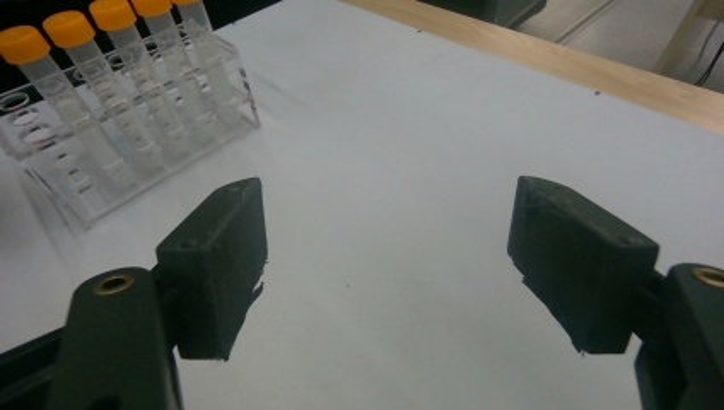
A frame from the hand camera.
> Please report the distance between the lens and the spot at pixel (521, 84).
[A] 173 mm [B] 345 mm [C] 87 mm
B
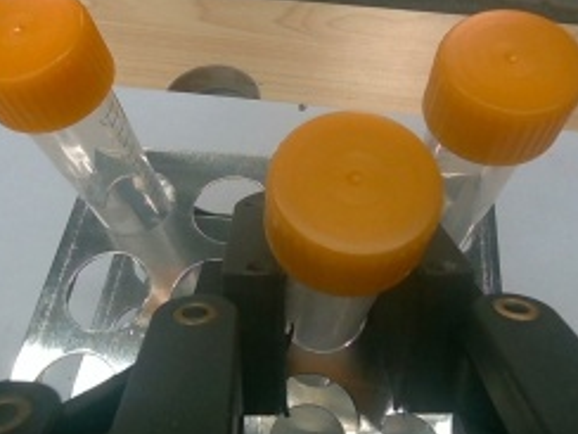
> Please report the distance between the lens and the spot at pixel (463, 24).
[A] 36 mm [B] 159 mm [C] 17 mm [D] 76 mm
D
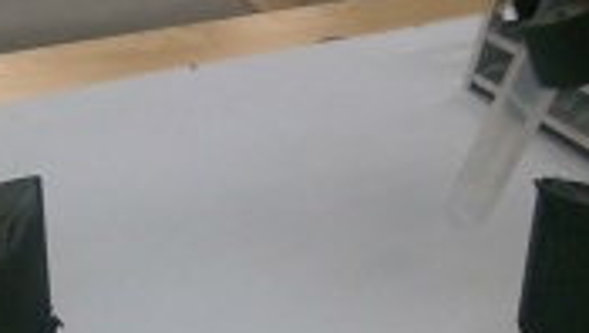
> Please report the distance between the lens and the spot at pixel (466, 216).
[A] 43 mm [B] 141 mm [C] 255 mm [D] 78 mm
C
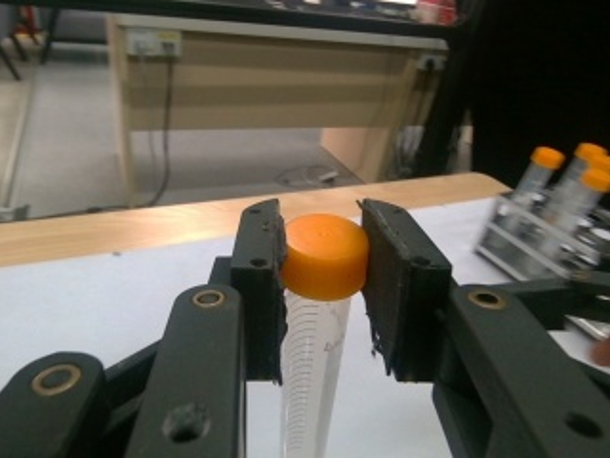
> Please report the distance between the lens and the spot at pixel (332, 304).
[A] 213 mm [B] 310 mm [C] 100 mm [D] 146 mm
C
